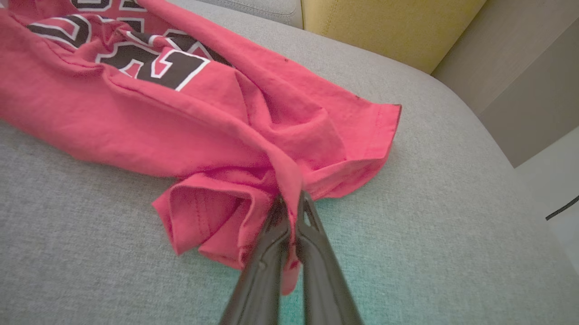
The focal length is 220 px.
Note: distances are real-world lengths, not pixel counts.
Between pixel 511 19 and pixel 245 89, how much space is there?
52.4 centimetres

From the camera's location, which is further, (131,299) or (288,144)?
(288,144)

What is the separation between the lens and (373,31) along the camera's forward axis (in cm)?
44.8

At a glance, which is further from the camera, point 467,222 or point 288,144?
point 467,222

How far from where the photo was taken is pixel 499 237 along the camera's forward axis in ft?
0.61

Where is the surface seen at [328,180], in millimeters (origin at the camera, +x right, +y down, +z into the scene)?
(26, 0, 151)

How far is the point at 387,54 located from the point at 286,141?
471 millimetres

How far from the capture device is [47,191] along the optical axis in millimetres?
112

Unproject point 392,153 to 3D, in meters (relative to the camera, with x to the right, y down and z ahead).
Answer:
(0.095, -0.025, 0.206)

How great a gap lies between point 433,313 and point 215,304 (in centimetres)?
13.0

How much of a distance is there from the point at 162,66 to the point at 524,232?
33.6 cm

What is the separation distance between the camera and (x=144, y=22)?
0.17m

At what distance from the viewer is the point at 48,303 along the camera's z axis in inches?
3.65

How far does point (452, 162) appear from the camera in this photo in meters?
0.23

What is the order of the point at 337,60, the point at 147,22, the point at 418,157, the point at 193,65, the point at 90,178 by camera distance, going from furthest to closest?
the point at 337,60 > the point at 418,157 > the point at 147,22 > the point at 193,65 > the point at 90,178

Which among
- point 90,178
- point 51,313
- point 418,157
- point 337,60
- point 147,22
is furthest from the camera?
point 337,60

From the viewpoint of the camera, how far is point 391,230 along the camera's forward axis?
0.16 metres

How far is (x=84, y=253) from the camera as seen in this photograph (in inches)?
4.12

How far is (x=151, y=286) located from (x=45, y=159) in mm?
96

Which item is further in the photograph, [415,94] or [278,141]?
[415,94]

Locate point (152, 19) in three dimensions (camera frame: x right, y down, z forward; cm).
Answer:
(-10.9, -12.8, 17.1)

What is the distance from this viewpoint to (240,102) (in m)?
0.15

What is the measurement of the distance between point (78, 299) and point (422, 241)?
20.3 cm
